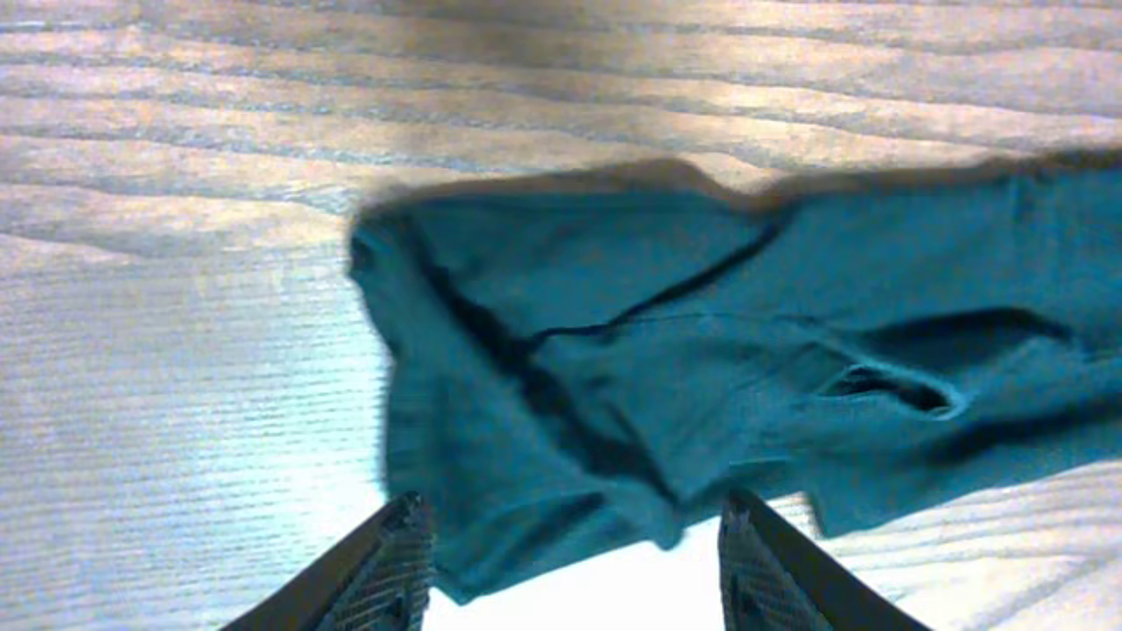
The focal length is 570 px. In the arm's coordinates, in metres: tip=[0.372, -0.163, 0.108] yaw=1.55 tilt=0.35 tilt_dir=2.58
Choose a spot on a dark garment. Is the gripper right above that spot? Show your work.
Dark garment: pixel (663, 349)
Where the gripper would land: (504, 359)
Offset right in the picture ~ 0.060 m
Offset up in the picture ~ 0.001 m
Picture right, in the arm's axes = (cos(yaw), sin(yaw)) = (cos(1.55), sin(1.55)) = (0.021, 1.000)
Picture up, in the arm's axes = (-sin(yaw), cos(yaw)) = (-1.000, 0.021)
Move = offset right * picture right + offset up * picture up = 0.060 * (0.021, 1.000) + 0.001 * (-1.000, 0.021) = (0.000, 0.060) m
New position = tip + move = (0.372, -0.163) + (0.000, 0.060) = (0.372, -0.103) m
Length of the move = sqrt(0.000**2 + 0.060**2) = 0.060 m
Lined up (within 0.02 m)? 0.060 >= 0.02, so no
